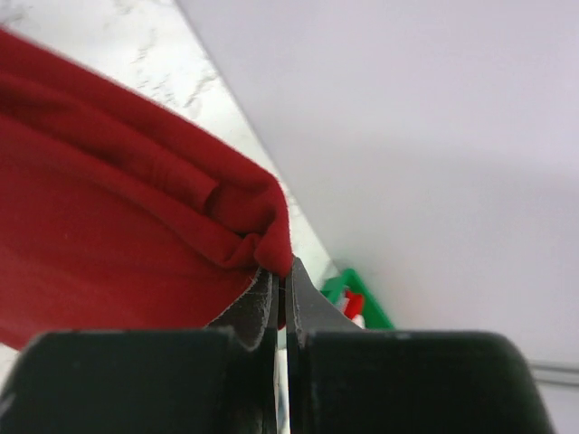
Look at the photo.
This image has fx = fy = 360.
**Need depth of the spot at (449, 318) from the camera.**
0.640m

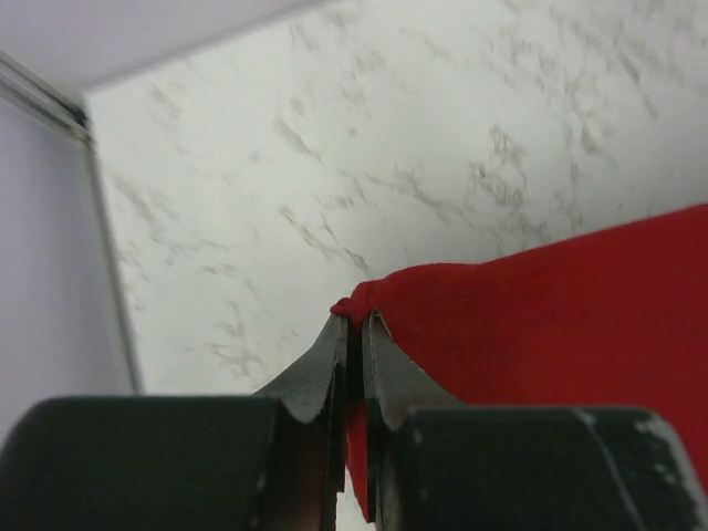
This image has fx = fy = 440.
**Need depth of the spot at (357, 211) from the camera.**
0.450m

